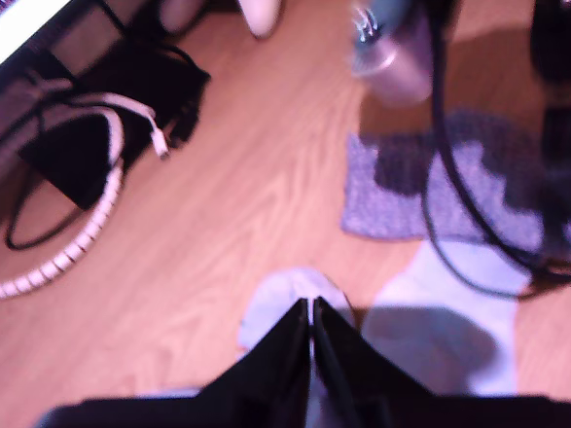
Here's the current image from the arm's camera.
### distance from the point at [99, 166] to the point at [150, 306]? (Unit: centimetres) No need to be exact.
Straight line: 16 centimetres.

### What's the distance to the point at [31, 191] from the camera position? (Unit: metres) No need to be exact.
About 0.46 metres.

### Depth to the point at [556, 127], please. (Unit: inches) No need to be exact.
6 inches from the camera.

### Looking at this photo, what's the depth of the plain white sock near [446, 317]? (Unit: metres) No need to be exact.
It's 0.25 metres away.

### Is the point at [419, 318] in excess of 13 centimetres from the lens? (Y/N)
Y

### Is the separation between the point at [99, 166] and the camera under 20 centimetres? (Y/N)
N

